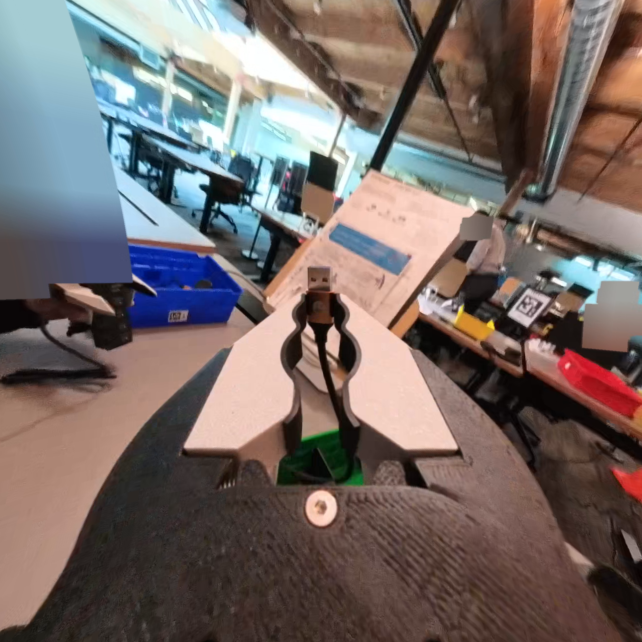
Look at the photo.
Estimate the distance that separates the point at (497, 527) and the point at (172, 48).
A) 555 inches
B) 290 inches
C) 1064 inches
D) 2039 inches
B) 290 inches
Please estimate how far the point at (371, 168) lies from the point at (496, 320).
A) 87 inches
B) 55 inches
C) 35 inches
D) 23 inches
A) 87 inches
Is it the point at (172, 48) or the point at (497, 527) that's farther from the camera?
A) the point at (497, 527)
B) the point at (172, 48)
B) the point at (172, 48)
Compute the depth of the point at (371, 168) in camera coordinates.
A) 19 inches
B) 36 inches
B) 36 inches
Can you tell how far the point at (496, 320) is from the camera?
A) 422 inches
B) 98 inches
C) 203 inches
B) 98 inches
